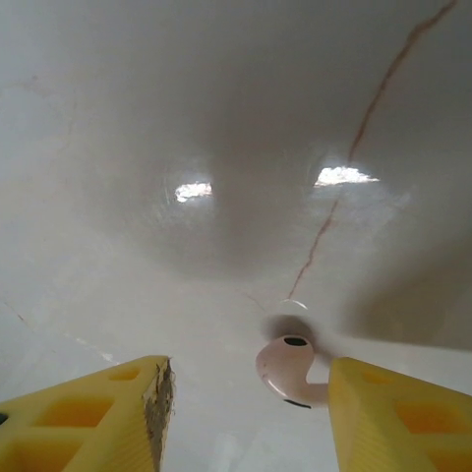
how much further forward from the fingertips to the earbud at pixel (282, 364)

Roughly 0.6 cm.

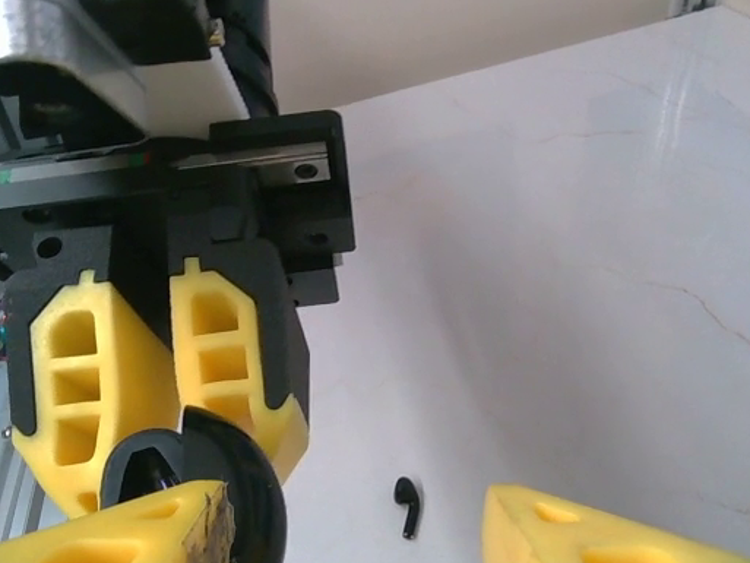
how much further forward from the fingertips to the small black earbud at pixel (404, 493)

Roughly 17.1 cm.

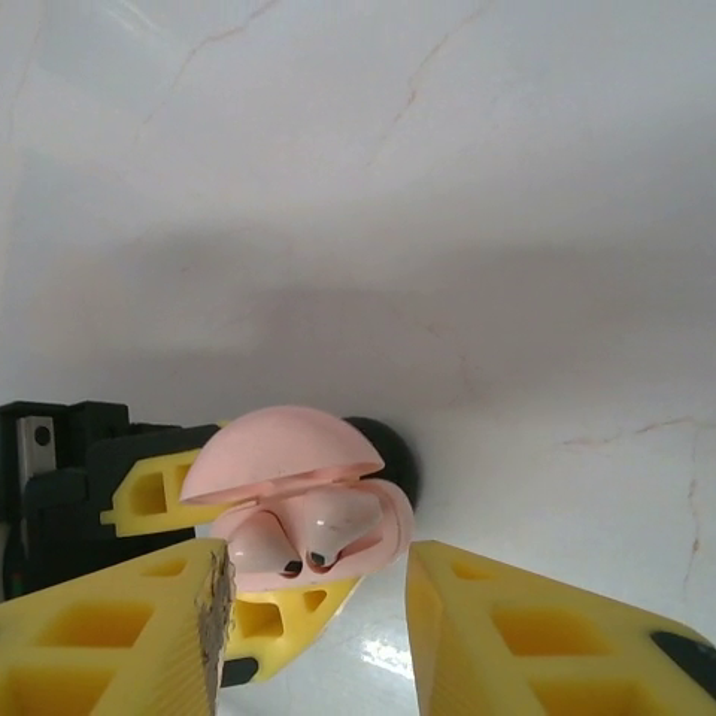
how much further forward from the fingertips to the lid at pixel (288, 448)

Roughly 3.1 cm.

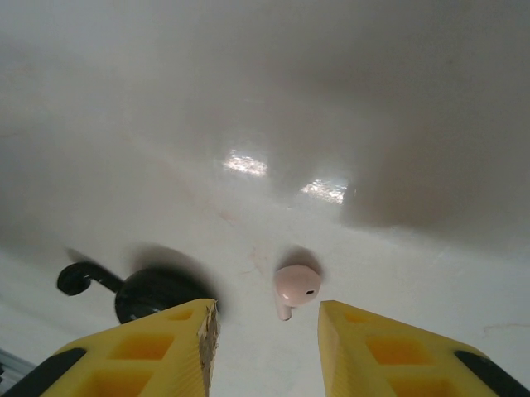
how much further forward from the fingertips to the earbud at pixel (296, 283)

Roughly 2.3 cm.

